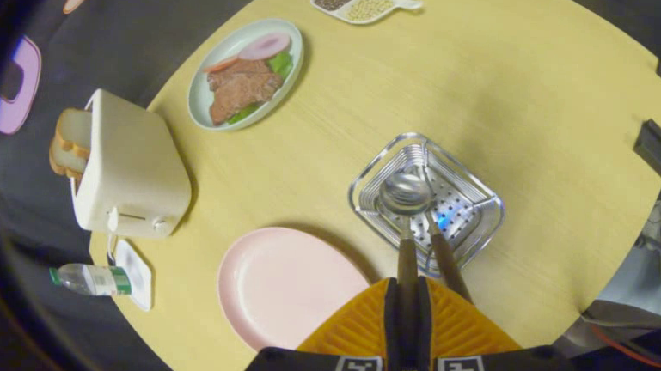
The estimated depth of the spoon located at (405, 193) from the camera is 22 cm.
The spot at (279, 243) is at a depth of 30 cm.
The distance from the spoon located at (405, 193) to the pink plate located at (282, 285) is 19 cm.
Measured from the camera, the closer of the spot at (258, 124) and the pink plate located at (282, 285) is the pink plate located at (282, 285).
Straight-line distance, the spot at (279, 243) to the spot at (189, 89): 31 cm.
